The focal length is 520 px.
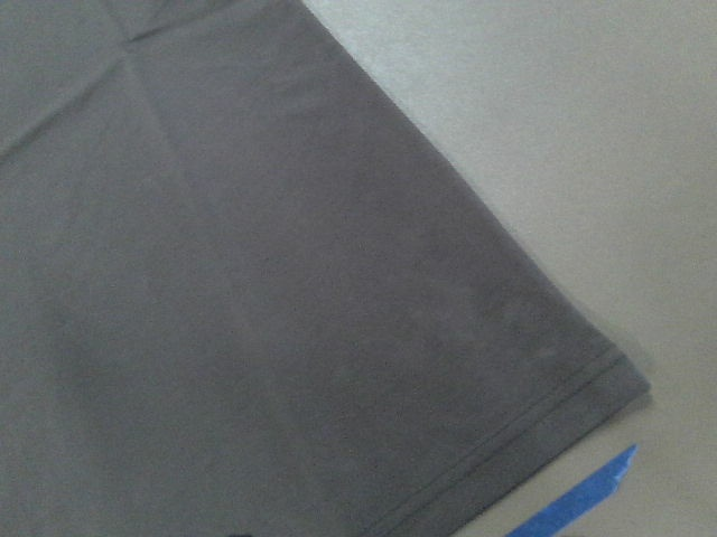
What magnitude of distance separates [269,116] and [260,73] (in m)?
0.031

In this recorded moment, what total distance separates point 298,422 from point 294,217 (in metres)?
0.105

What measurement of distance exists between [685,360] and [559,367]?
0.161 ft

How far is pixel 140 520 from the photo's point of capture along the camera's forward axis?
25.5cm

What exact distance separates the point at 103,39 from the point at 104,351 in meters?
0.209

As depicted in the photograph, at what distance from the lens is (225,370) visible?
0.865 ft

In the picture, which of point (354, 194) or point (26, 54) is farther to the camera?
point (26, 54)

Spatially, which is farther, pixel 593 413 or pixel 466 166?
pixel 466 166

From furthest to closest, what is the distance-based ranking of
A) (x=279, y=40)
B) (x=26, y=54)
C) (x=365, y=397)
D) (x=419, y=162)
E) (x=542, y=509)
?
(x=26, y=54) > (x=279, y=40) > (x=419, y=162) > (x=365, y=397) > (x=542, y=509)

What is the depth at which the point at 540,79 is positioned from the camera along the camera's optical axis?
260 mm

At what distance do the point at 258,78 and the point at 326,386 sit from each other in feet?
0.599

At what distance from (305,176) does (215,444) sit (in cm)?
14.5

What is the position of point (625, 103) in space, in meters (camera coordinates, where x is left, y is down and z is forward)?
(-0.127, -0.078, 0.246)

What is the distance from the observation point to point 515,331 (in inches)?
9.18

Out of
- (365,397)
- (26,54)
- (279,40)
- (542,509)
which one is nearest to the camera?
(542,509)

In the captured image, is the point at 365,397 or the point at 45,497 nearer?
the point at 365,397

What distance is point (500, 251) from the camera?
0.801ft

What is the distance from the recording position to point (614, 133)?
0.244 m

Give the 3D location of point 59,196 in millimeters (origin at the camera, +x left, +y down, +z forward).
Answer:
(186, -44, 320)

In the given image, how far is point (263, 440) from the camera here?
0.249m

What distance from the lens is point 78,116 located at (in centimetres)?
33.3

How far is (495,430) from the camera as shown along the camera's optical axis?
0.224 meters

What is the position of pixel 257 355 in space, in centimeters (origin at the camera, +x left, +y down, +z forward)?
(5.2, 4.5, 26.1)
